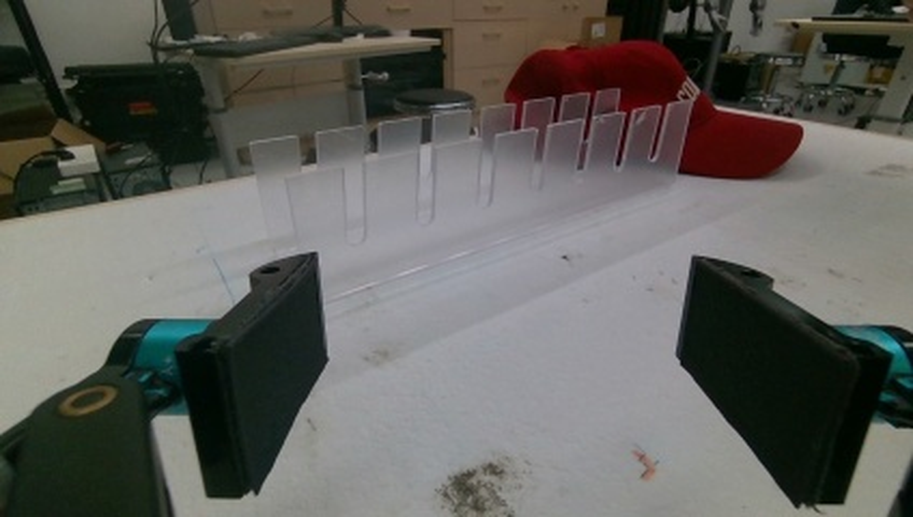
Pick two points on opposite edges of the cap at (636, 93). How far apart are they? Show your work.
Actual size ≈ 23.9 cm
Endpoints: (537, 54), (791, 156)
Size in pixels = √((791 - 537)² + (156 - 54)²) = 274 px
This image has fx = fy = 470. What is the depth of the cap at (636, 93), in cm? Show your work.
Distance from the camera = focal length × actual size / size in pixels = 470 × 23.9 / 274 = 41.0 cm
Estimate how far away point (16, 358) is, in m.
0.201
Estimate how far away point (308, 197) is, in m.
0.210
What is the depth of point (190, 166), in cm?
244.5
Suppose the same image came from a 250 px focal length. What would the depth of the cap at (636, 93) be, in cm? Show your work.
Distance from the camera = focal length × actual size / size in pixels = 250 × 23.9 / 274 = 21.8 cm
